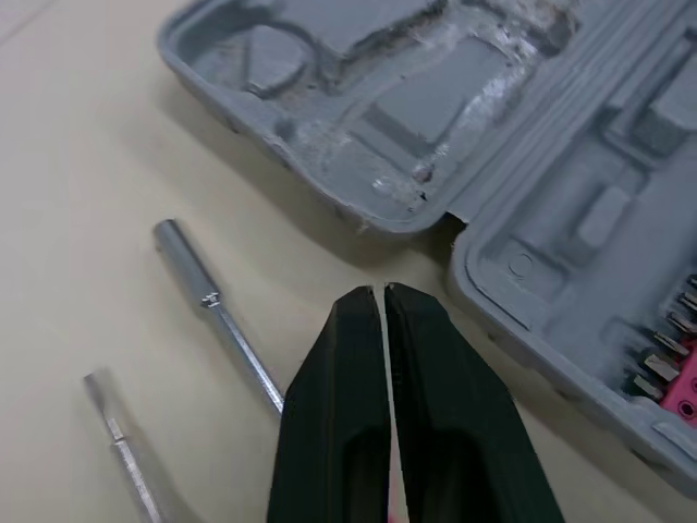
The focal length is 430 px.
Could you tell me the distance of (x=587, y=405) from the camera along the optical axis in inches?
4.56

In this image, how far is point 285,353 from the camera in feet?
0.459

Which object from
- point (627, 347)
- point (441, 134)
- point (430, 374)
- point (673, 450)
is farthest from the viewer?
point (441, 134)

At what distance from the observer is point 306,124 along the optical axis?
165 mm

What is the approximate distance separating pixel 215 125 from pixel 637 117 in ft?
0.525

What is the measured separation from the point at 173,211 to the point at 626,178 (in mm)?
163

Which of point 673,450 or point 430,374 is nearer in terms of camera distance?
point 430,374

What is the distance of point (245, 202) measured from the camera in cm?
16.2

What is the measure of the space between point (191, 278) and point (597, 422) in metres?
0.134

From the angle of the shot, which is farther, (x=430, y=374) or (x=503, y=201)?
(x=503, y=201)

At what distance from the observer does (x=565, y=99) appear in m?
0.154

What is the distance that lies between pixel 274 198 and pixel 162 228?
0.138 ft

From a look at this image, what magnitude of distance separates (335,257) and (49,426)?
0.107 m

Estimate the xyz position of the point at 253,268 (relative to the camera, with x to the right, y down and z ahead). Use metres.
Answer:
(-0.032, 0.001, 0.151)

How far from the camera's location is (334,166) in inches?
6.20

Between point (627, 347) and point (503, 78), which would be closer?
point (627, 347)

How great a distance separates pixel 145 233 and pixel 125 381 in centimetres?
5.4

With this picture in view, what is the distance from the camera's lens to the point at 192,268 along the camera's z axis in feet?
0.491

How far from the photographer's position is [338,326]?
0.252 feet

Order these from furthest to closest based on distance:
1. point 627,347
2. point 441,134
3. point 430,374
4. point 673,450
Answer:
1. point 441,134
2. point 627,347
3. point 673,450
4. point 430,374

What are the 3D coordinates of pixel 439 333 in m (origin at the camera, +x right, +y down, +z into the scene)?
(0.016, 0.012, 0.073)

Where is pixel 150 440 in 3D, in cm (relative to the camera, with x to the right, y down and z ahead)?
(-6.0, 5.4, 13.2)

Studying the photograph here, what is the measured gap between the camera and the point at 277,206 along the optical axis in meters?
0.160
